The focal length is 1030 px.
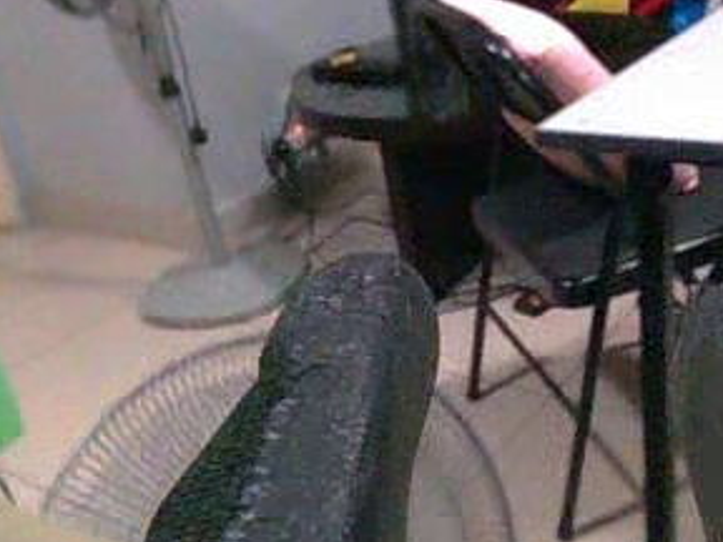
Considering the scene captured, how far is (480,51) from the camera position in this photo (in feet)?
3.621

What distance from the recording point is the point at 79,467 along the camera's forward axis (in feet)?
2.689

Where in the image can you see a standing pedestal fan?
[84,3]

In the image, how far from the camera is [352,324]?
8.3 centimetres

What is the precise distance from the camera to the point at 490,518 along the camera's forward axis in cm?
93.5

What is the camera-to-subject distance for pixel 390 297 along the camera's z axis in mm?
88

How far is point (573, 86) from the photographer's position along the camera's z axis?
113.4 cm

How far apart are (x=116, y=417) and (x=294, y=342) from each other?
78.6 centimetres

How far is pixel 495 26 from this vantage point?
1155 mm

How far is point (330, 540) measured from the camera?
0.203 feet

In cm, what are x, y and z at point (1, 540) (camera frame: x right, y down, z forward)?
(-14.2, 10.7, 43.0)

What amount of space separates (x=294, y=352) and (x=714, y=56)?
82.0 cm

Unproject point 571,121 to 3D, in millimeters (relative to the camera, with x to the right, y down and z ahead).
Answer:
(154, -109, 743)
